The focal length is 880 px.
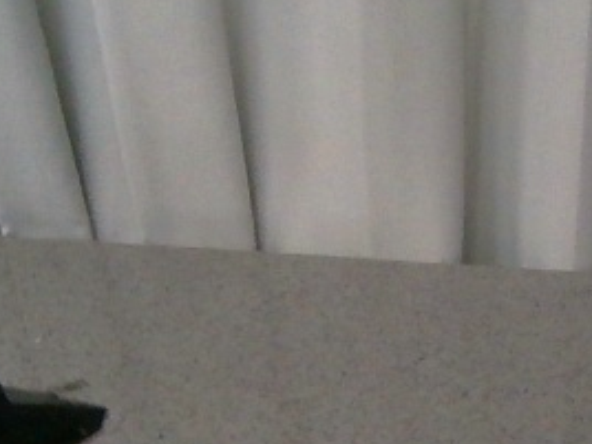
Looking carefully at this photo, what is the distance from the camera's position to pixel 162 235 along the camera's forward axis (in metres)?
0.778

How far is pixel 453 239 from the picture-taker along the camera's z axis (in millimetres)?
722

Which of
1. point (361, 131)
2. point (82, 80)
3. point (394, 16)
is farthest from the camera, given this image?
point (82, 80)

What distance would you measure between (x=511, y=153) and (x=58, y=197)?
38.1 centimetres

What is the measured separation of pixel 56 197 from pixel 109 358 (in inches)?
7.82

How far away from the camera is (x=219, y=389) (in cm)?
59.6

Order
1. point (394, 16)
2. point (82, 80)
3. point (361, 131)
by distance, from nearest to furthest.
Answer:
point (394, 16), point (361, 131), point (82, 80)

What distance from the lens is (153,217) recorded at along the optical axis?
2.521ft

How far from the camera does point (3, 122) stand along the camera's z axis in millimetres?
743

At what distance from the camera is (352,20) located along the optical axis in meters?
0.637

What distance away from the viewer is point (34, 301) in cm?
72.0

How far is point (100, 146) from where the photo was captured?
0.764m

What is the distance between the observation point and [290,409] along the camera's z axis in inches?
22.38

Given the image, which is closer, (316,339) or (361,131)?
(316,339)

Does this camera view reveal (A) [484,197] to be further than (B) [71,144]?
No

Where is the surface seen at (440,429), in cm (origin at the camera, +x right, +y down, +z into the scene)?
(8.9, 12.8, 53.3)

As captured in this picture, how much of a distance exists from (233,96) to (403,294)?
0.664 feet

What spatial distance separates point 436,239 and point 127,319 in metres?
0.247

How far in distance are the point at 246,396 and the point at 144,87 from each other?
25.5 cm

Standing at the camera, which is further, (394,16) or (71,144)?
(71,144)

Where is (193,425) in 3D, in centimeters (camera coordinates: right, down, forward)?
(-6.3, 12.8, 56.7)

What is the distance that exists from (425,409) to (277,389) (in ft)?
0.331

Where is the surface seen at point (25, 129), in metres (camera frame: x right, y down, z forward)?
(-0.209, -0.072, 0.748)
